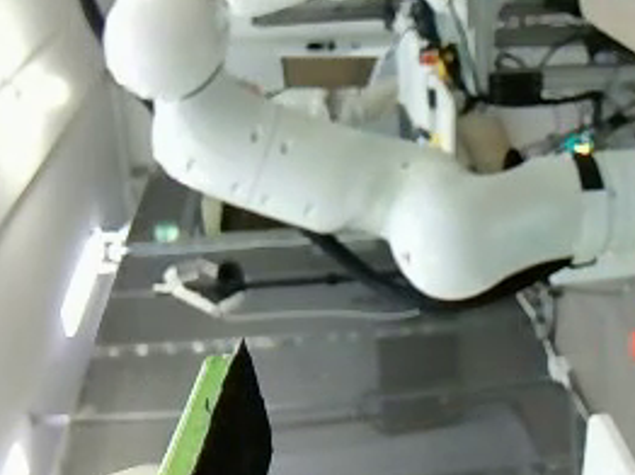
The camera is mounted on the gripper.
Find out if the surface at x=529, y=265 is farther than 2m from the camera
No

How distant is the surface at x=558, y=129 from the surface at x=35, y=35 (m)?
2.81m

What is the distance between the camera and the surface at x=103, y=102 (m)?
5.48m

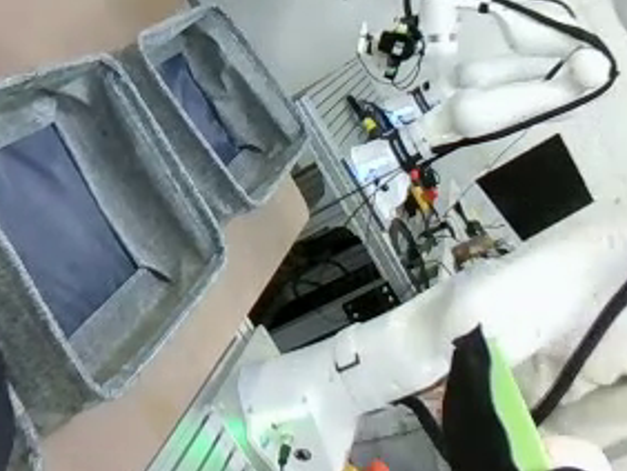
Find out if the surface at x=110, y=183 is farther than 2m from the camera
No

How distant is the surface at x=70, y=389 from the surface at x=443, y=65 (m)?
1.85m

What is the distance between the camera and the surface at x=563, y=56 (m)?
2.12m

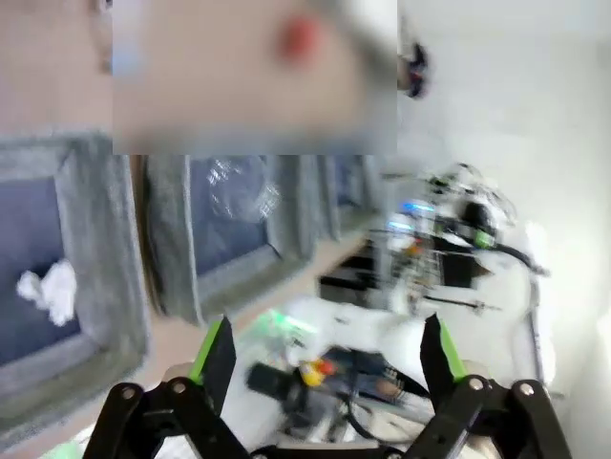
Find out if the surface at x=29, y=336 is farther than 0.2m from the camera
Yes

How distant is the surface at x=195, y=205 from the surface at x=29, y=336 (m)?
0.26m

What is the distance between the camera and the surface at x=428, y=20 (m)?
2.84m

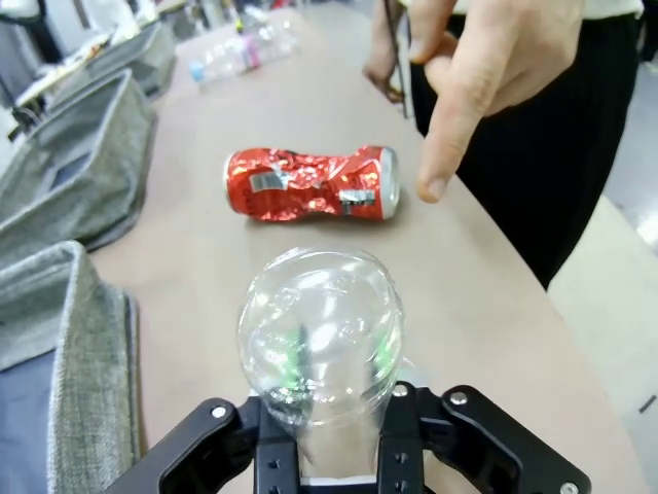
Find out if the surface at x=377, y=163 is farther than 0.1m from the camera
Yes

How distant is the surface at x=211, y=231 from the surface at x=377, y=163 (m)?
0.15m

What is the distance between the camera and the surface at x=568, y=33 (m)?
0.13m

